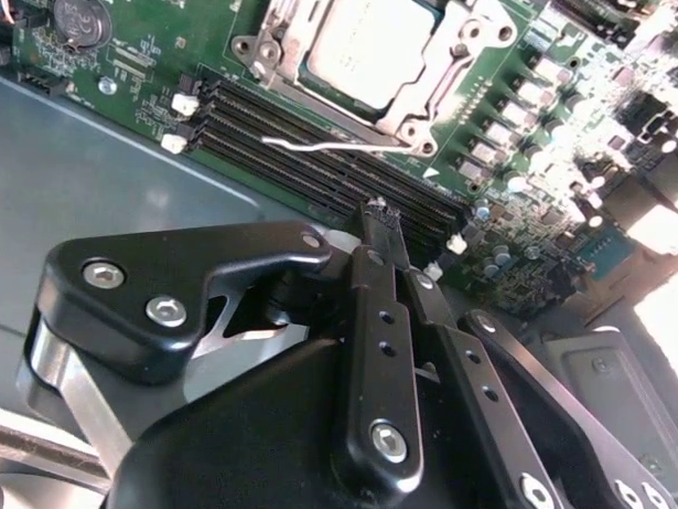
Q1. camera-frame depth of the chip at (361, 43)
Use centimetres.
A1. Maybe 17.5 cm.

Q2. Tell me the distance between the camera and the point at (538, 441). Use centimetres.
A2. Looks like 9.5 cm.

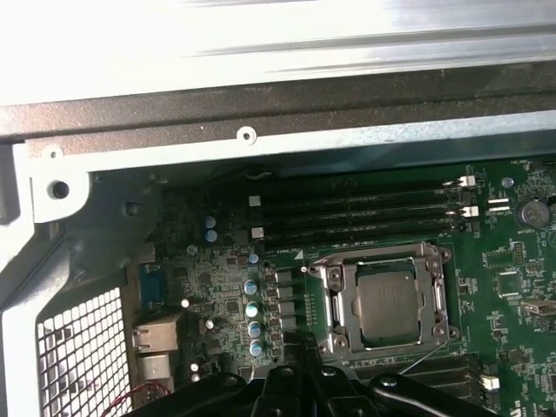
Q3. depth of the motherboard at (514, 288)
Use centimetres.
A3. Maybe 24.3 cm.

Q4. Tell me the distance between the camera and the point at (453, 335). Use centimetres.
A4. Looks like 24.0 cm.

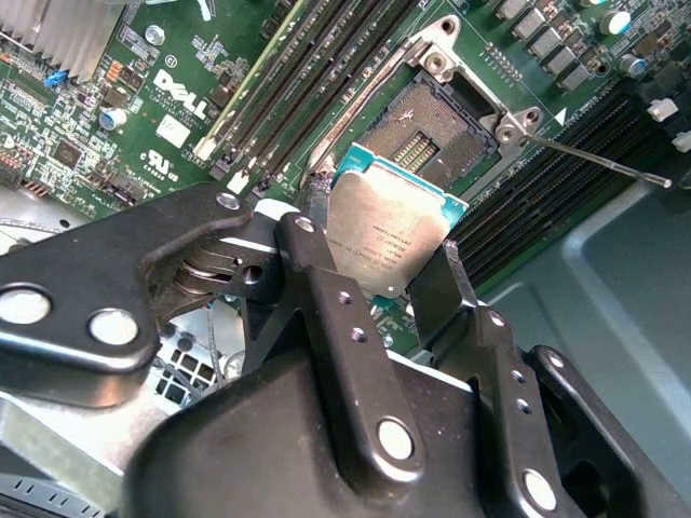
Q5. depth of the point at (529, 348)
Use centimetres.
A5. Maybe 20.4 cm.

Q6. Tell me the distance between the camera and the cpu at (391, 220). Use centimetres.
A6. Looks like 14.2 cm.

